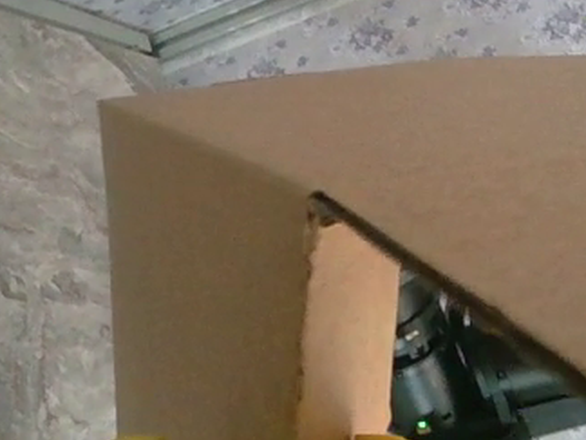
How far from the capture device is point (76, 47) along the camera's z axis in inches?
24.91

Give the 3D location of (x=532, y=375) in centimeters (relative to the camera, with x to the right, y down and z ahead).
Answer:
(12.3, 8.0, 37.6)

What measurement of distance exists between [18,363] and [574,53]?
602 millimetres

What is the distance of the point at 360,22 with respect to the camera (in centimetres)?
79.4

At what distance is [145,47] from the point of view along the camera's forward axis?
2.660 feet

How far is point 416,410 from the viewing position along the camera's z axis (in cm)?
38.8

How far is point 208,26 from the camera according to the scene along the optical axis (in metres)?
0.821

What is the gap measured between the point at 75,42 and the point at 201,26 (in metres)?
0.220

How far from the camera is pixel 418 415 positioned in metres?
0.389

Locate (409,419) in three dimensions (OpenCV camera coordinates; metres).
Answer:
(0.063, 0.108, 0.391)

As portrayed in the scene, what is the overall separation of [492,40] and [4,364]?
57.4cm

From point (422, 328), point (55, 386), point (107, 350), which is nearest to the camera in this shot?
point (422, 328)

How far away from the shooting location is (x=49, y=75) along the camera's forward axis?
580mm

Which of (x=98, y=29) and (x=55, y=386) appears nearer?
(x=55, y=386)

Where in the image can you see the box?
(205, 314)

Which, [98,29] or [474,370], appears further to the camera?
[98,29]

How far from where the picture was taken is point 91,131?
620mm

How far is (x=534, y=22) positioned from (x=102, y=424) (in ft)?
1.878
